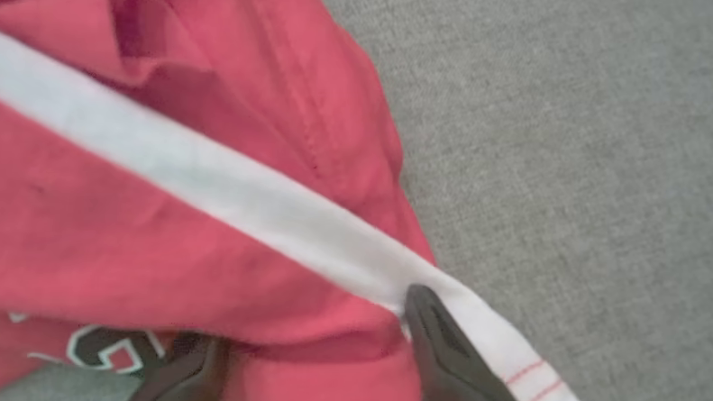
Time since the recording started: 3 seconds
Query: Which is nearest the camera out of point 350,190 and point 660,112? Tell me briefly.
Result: Point 350,190 is in front.
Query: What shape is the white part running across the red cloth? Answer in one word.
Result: Stripe
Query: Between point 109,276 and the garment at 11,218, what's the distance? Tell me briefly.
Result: approx 0.7 inches
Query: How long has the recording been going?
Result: The recording has been going for 3 seconds.
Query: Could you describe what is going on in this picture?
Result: A piece of red fabric with a white band, which looks like a garment, lies bunched up on a grey textured surface. Two dark gripper fingers reach in from the bottom edge, up against the fabric. Part of a dark printed design with a white outline shows at the lower left.
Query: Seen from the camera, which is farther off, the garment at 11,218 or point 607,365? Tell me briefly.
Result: Point 607,365 sits farther back.
